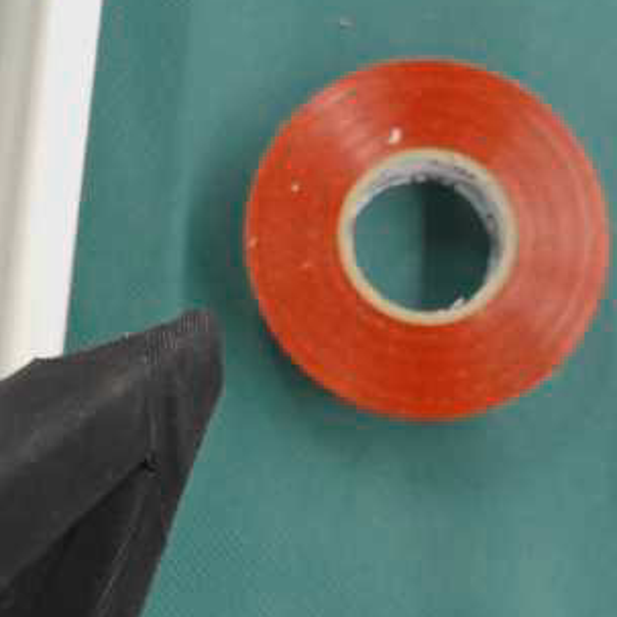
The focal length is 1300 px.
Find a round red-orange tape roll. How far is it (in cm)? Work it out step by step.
Location: (391, 125)
Edges: (245, 240), (607, 240)
Apparent size = 607 - 245 = 362 px
Actual size ≈ 7.4 cm
Distance from the camera = focal length * actual size / apparent size = 1300 * 7.4 / 362 = 26.6 cm
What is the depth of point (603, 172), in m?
0.289
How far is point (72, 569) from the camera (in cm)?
13.6
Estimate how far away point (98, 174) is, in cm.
27.7
